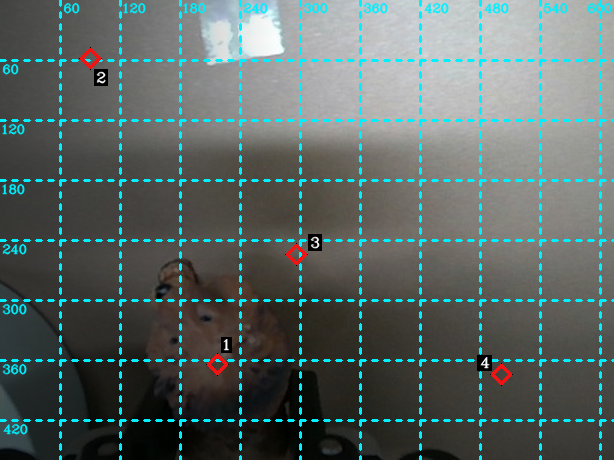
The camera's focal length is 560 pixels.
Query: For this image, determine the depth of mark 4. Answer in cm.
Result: 19.3 cm.
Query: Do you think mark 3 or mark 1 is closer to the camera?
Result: Mark 1.
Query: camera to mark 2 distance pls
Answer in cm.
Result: 16.7 cm.
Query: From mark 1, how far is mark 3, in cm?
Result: 6.8 cm.
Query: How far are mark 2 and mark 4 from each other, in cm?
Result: 17.0 cm.
